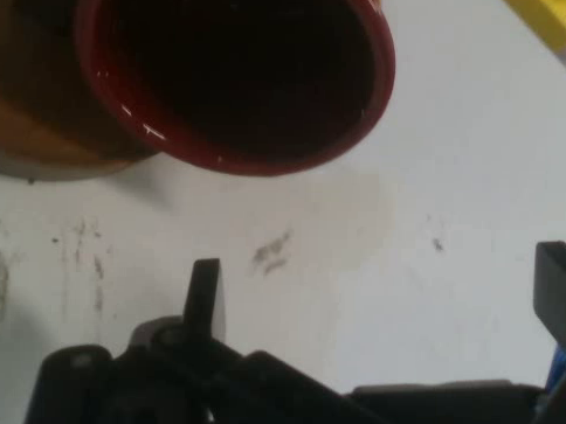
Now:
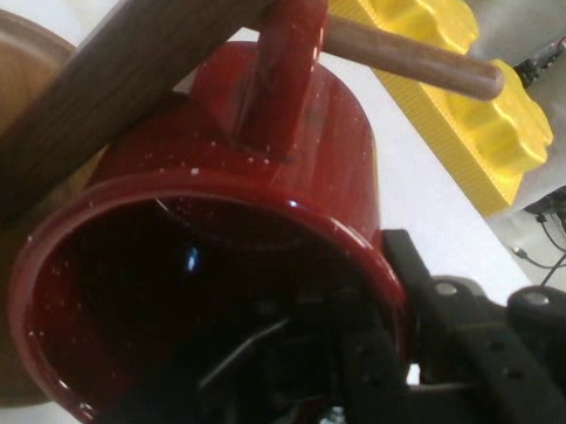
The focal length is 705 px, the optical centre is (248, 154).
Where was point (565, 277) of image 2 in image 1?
out of view
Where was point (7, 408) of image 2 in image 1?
[85, 172]
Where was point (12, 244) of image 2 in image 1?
[70, 48]
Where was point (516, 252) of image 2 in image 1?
out of view
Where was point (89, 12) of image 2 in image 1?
out of view
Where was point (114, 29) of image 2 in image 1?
out of view
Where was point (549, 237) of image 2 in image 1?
out of view
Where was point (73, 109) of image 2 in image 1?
out of view
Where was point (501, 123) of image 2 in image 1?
out of view
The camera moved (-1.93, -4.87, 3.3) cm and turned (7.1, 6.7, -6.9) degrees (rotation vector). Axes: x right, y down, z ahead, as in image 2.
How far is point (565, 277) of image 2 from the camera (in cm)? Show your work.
In image 1: out of view, so can't triangulate
Depth by eye ~ 187.6 cm
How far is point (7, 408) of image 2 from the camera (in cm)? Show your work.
In image 1: (85, 172)
Lens distortion: small
Corrected for the turn = (85, 172) rotated by (-7.1, -6.7, 6.9) degrees = (-13, 236)
Disparity in y = 236 - 408 = -172 px
Pixels from centre = 236 - 154 = 82 px
Depth = (focal length * move down - pixels from centre * move ahead) / disparity = (705 * (-4.87) - 82 * 3.3) / (-172) = (-3433.35 - 270.6) / (-172) = -3703.95 / (-172) = 21.5 cm
